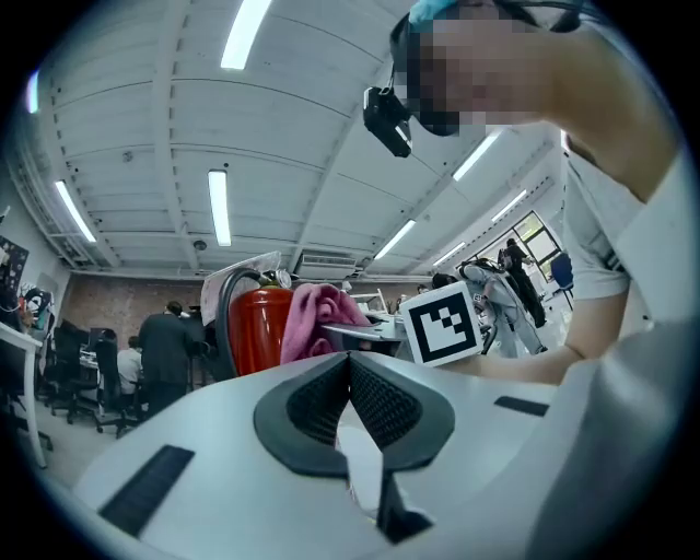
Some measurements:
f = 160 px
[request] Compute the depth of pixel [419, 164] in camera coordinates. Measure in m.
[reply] 2.26 m
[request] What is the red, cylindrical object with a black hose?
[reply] It is a fire extinguisher.
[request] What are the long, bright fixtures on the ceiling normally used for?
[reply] Lighting the room
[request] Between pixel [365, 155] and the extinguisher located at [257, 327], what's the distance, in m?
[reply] 2.58 m
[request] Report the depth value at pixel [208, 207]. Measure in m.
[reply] 1.95 m
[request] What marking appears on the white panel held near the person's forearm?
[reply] It bears a black square marker with a blocky white pattern inside it.
